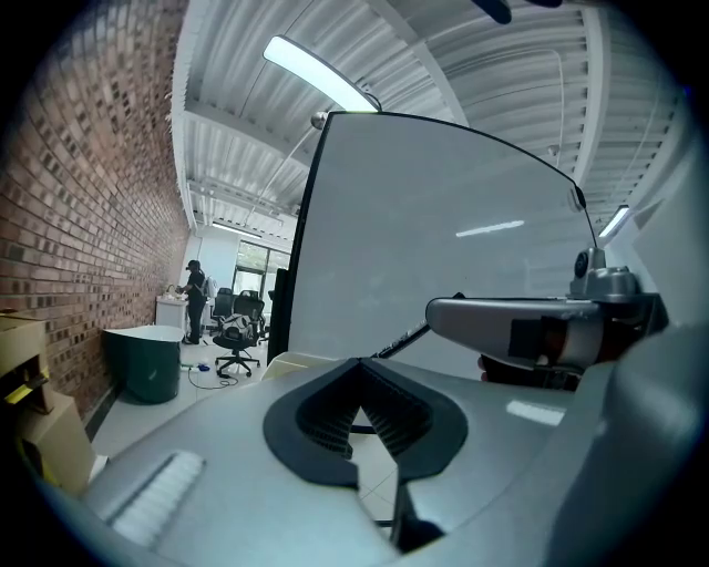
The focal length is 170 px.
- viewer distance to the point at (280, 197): 2.905 meters
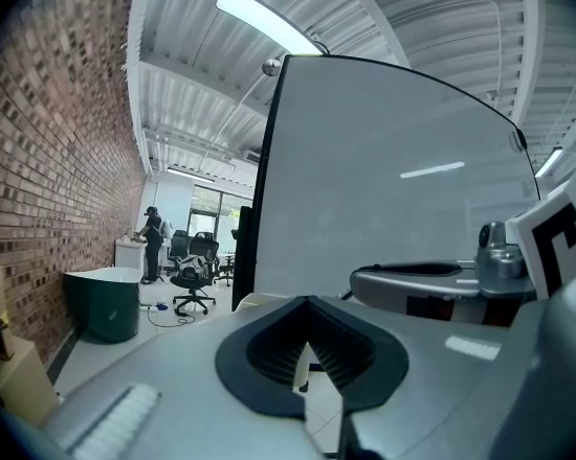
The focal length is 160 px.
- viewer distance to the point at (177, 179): 3.594 meters
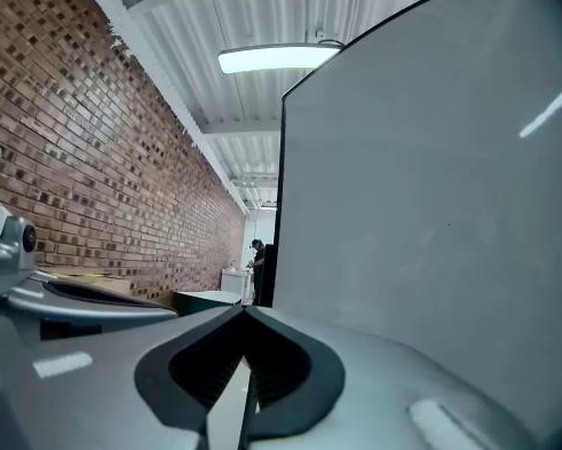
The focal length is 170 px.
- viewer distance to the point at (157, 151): 1.264 meters
